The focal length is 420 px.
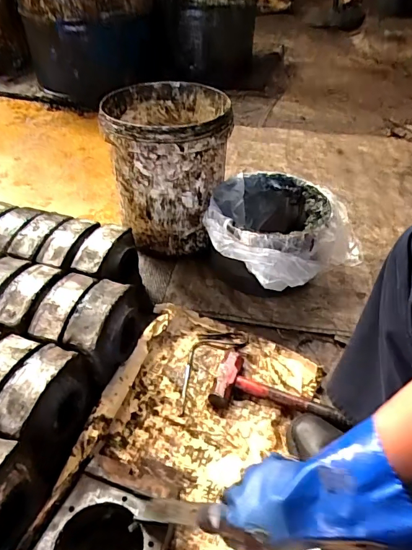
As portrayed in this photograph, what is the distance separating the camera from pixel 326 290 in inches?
39.07

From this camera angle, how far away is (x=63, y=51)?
1577mm

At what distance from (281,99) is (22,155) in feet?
3.151

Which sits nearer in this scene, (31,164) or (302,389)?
(302,389)

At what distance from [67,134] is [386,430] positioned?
4.581 feet

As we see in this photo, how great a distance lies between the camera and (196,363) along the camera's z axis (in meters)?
0.850

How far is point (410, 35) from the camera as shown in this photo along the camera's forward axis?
171.7cm

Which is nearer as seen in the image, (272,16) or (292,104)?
(292,104)

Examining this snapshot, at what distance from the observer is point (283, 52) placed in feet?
5.928

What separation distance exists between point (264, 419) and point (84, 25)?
1.473 meters

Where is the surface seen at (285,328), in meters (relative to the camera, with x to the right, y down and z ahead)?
(0.174, 0.116, 0.914)

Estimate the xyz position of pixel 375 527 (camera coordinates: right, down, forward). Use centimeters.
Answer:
(14.7, 21.9, 36.4)

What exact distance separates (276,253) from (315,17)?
5.305ft

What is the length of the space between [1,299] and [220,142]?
1.754 feet

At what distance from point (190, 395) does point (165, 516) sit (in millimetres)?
269

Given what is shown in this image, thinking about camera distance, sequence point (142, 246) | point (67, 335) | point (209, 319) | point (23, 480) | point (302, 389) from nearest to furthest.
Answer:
1. point (23, 480)
2. point (67, 335)
3. point (302, 389)
4. point (209, 319)
5. point (142, 246)

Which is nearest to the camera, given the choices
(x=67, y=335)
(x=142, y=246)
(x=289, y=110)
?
(x=67, y=335)

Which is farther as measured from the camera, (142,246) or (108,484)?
(142,246)

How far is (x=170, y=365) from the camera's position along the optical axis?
0.849 meters

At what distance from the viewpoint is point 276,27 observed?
1.916 meters

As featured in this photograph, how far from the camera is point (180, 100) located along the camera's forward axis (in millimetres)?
1044

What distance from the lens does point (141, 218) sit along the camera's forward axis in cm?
99.0

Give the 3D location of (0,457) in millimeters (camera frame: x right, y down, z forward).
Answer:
(-270, 239, 551)
